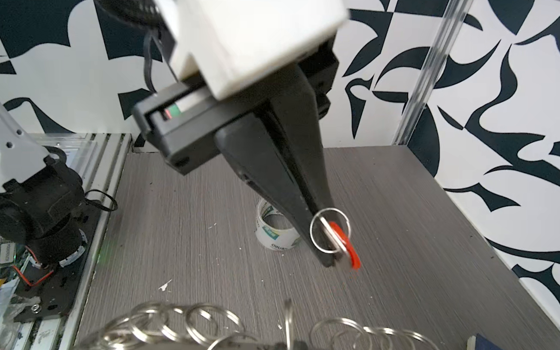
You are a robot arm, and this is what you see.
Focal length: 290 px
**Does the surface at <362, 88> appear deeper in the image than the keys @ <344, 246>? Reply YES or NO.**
YES

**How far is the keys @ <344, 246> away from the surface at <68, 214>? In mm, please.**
400 millimetres

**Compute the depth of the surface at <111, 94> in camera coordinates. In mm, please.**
636 millimetres

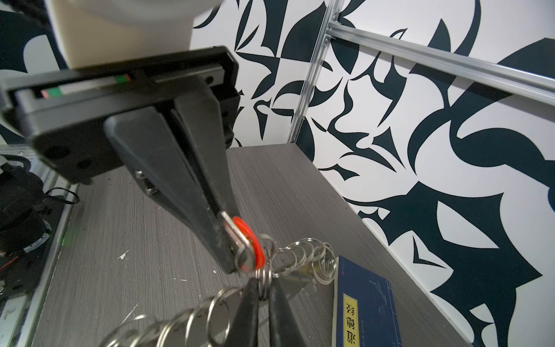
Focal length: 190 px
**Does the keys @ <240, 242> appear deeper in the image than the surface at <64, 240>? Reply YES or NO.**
NO

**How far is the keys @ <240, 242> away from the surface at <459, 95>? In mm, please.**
551 millimetres

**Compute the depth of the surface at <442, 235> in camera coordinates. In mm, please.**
448 millimetres

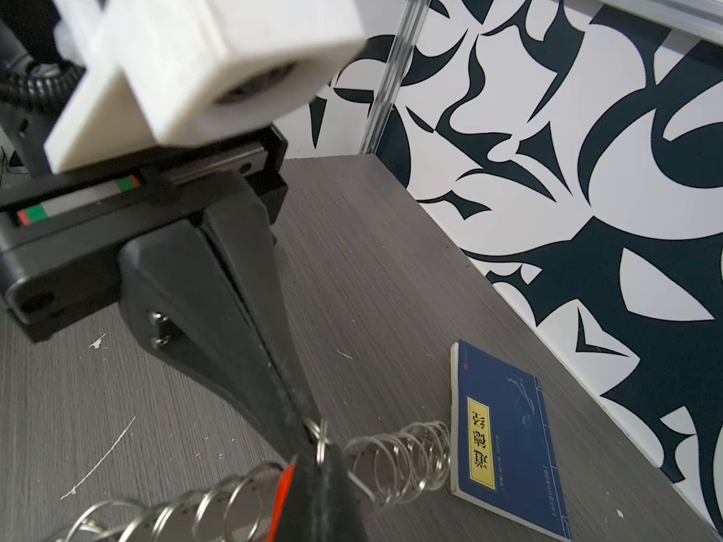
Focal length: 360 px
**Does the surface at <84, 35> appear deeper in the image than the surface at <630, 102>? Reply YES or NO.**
NO

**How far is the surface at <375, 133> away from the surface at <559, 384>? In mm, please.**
618 millimetres

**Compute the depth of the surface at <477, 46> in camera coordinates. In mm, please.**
657 millimetres

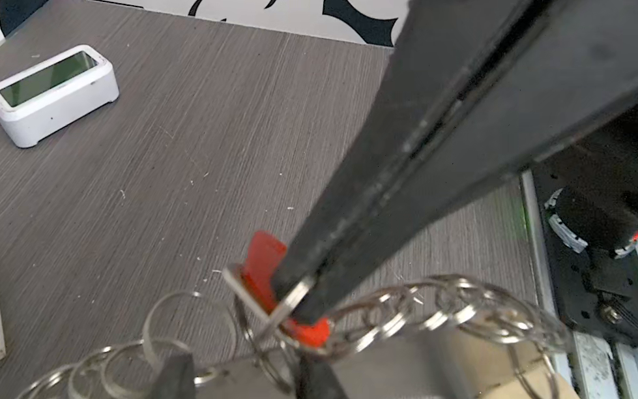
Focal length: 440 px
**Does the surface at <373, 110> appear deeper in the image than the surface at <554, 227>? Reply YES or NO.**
NO

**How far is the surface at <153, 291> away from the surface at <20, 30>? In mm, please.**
494 millimetres

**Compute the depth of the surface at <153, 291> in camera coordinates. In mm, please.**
379 millimetres

